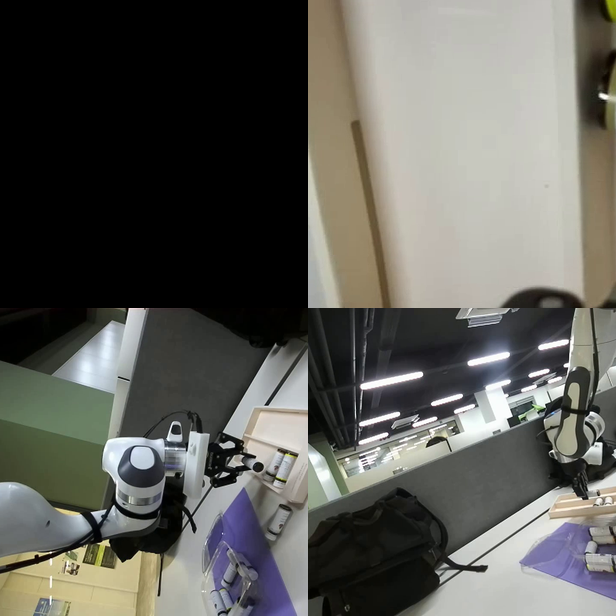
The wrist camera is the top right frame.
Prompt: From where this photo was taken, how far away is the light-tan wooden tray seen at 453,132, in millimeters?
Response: Around 240 mm.

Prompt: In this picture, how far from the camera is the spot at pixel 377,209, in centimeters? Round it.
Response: Around 27 cm.

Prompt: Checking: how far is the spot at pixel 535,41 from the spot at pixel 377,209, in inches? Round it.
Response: Around 4 in.

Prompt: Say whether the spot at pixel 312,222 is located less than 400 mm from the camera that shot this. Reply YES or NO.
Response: YES.

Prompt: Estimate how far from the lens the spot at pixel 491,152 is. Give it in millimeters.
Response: Around 237 mm.

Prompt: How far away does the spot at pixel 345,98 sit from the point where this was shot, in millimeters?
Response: Around 249 mm.

